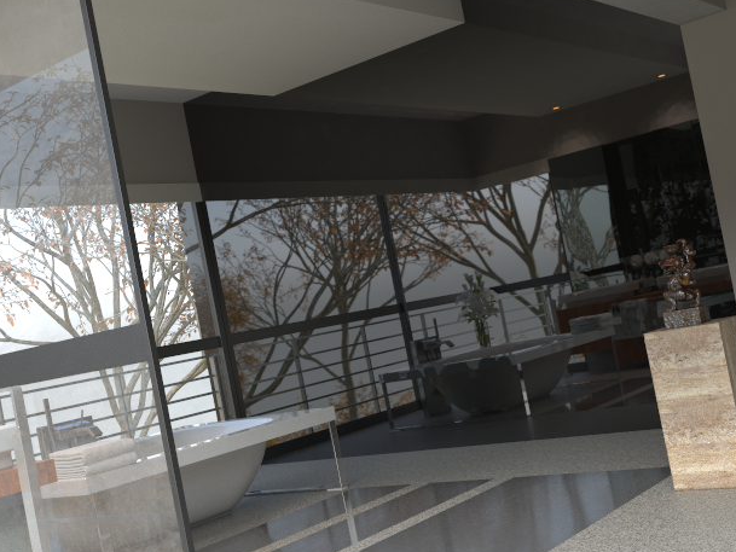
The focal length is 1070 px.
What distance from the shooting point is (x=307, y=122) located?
7.97 meters

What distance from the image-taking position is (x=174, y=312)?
2377 cm

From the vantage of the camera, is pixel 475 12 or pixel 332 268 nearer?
pixel 475 12

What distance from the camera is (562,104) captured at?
680 cm

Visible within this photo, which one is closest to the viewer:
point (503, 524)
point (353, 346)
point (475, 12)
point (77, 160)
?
point (77, 160)

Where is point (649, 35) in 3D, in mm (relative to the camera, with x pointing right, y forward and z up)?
(1650, 6457, 1412)

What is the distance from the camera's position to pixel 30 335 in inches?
174

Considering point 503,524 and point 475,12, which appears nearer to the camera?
point 503,524

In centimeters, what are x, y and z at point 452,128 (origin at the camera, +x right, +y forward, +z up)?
(56, 726, 99)

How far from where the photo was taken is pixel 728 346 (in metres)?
4.61

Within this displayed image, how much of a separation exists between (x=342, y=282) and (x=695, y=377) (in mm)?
3644

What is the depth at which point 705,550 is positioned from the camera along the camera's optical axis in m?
3.69

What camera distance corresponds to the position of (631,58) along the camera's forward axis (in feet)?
21.4

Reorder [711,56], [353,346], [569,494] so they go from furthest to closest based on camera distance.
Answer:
[353,346] → [711,56] → [569,494]

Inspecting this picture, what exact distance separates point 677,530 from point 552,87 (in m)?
3.52

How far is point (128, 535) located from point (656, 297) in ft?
18.7

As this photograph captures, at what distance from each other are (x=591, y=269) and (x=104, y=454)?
18.1 ft

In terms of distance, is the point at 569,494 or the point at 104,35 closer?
the point at 569,494

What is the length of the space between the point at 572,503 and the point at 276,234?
3.97 m

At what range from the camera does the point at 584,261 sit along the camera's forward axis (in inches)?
268

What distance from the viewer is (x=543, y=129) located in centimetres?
689

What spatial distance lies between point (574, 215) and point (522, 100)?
0.81 metres

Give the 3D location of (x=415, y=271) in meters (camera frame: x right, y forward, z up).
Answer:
(0.33, 7.52, 0.03)
